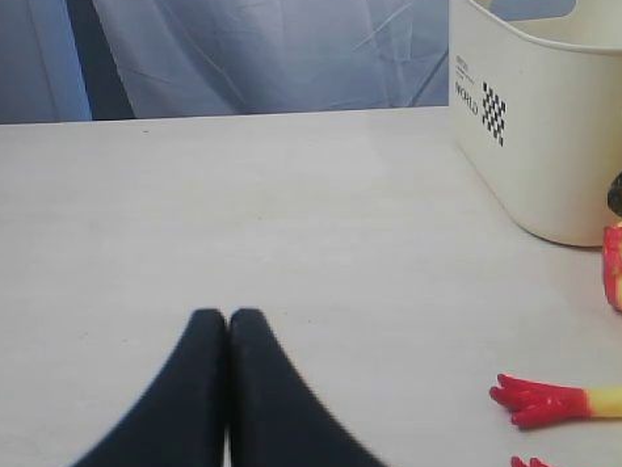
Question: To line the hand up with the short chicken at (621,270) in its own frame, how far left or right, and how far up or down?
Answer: 230 millimetres right and 110 millimetres down

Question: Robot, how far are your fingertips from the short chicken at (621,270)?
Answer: 347 millimetres

